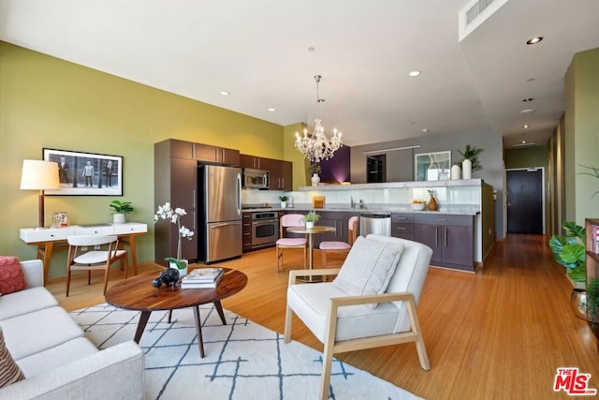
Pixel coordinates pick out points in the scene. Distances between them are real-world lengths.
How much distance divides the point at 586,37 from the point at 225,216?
517cm

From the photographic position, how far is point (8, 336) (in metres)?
1.42

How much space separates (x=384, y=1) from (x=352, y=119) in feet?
12.5

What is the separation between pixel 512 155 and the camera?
920cm

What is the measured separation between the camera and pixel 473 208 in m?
4.48

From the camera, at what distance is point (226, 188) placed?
194 inches

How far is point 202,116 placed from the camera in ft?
17.4

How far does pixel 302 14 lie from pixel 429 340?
10.6 ft

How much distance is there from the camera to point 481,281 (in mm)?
3668

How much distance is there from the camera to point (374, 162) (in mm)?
9281

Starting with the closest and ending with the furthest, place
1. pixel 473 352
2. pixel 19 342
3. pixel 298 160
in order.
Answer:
pixel 19 342 → pixel 473 352 → pixel 298 160

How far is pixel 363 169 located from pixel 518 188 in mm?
5083

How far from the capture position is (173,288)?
2.04m

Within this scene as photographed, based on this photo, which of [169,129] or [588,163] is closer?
[588,163]

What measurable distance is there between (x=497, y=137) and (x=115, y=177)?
8.57m

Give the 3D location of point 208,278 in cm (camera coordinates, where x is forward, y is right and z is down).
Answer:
(209, -70, 60)

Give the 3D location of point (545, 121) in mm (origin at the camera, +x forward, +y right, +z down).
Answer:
(5742, 5174, -1656)

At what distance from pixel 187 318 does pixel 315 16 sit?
3.24 meters

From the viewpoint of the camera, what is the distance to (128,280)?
86.9 inches

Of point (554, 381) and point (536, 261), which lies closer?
point (554, 381)

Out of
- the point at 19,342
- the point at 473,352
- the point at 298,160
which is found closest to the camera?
the point at 19,342

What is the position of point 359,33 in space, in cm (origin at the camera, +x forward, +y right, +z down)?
(310, 69, -190)

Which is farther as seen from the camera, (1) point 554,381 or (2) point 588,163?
(2) point 588,163
